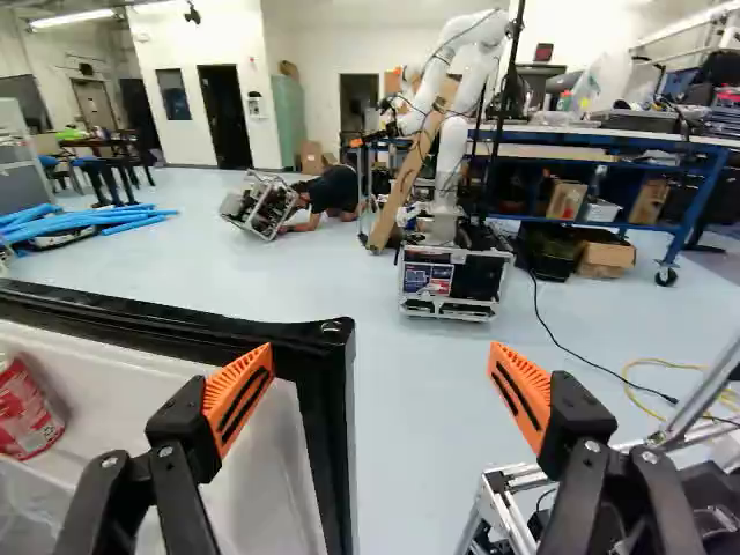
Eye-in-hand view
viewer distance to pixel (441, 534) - 72 centimeters
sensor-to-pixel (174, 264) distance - 208 centimeters
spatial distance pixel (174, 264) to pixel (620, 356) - 294 centimeters
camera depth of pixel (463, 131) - 124 centimeters
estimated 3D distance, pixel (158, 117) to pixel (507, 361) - 868 centimeters
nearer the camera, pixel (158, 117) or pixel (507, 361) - Pixel (507, 361)
